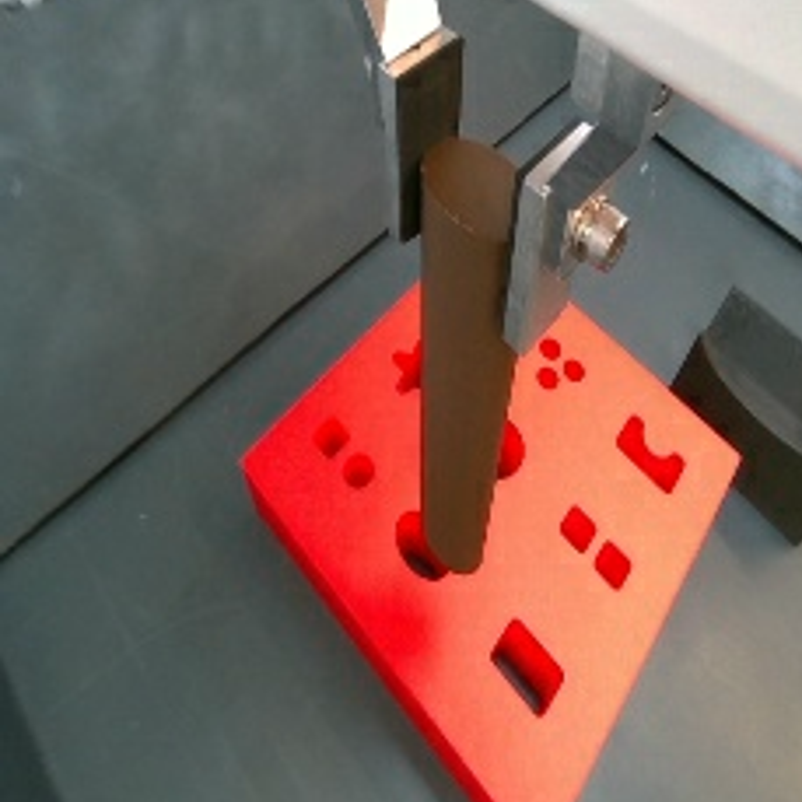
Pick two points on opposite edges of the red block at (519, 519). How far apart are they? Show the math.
Real size ≈ 23.1 cm
Edges: (377, 663), (656, 383)
Apparent size = sqrt((656 - 377)^2 + (663 - 383)^2) = 395 px
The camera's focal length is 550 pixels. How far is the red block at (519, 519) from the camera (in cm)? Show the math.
Depth = focal length * real size / apparent size = 550 * 23.1 / 395 = 32.2 cm
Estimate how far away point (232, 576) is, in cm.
34.9
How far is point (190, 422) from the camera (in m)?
0.395
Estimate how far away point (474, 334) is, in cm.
14.9
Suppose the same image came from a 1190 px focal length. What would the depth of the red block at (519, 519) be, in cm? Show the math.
Depth = focal length * real size / apparent size = 1190 * 23.1 / 395 = 69.6 cm
